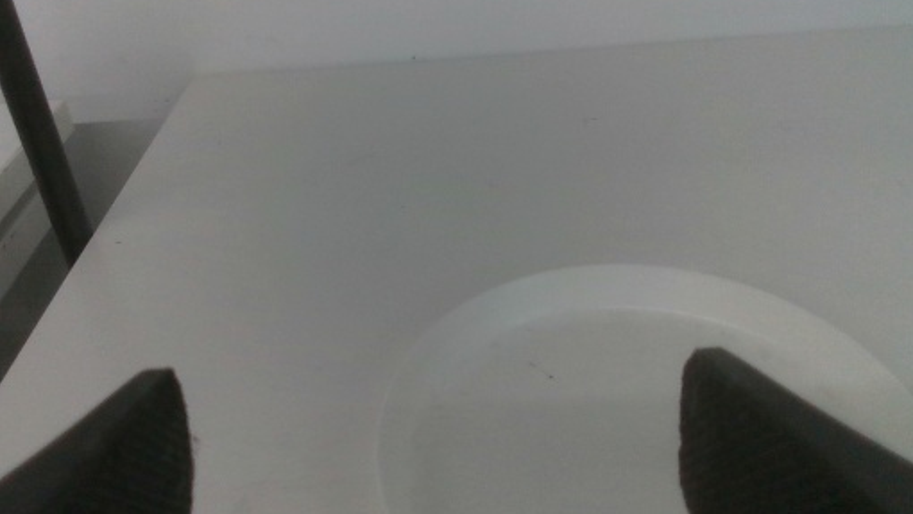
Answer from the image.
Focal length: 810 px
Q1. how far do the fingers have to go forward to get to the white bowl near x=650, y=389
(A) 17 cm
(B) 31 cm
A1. (A) 17 cm

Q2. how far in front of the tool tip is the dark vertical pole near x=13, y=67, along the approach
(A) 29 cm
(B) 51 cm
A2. (A) 29 cm

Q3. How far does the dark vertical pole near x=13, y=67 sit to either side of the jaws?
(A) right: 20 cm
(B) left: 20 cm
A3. (B) left: 20 cm

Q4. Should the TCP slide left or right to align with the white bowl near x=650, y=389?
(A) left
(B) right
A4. (B) right

